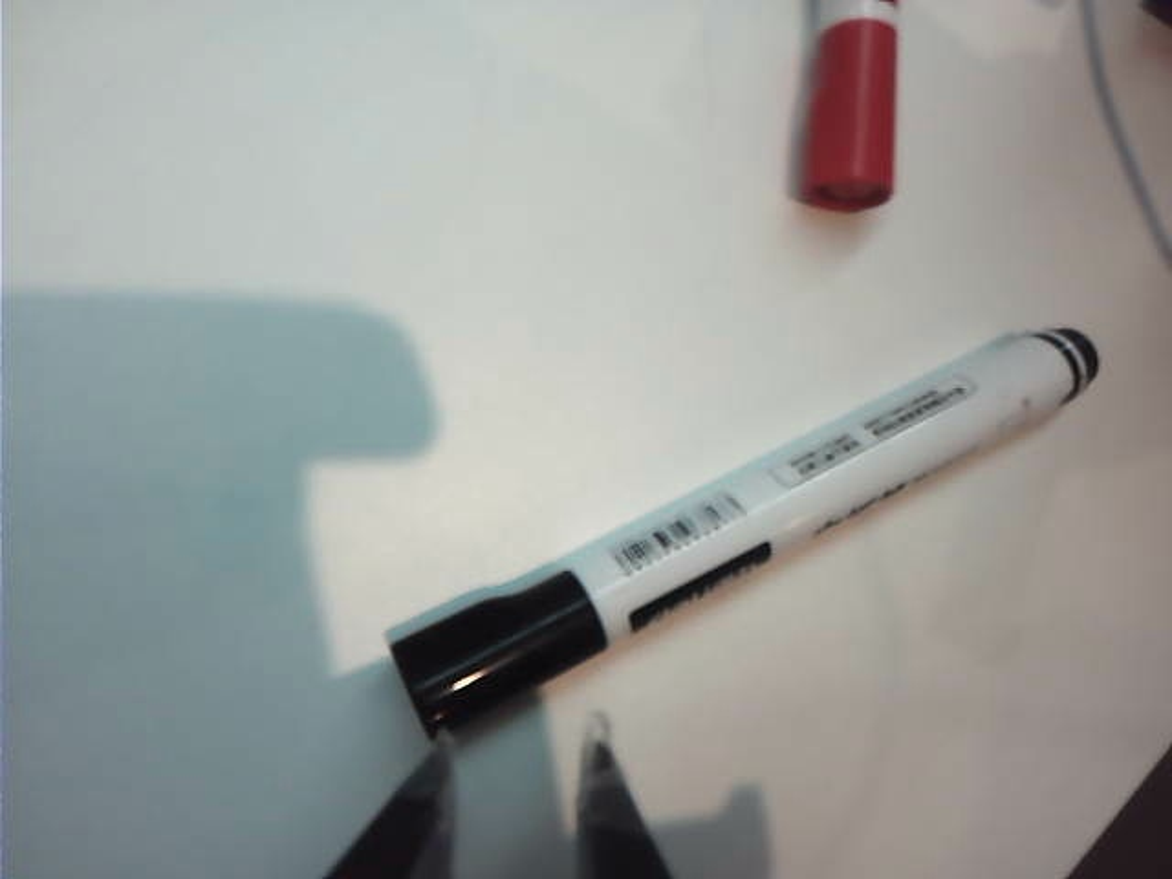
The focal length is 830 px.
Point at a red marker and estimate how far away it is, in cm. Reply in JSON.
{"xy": [848, 169], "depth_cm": 15.3}
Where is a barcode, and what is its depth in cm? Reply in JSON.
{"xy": [705, 517], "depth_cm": 14.2}
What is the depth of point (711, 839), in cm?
14.8
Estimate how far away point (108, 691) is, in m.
0.124
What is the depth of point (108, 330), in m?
0.128
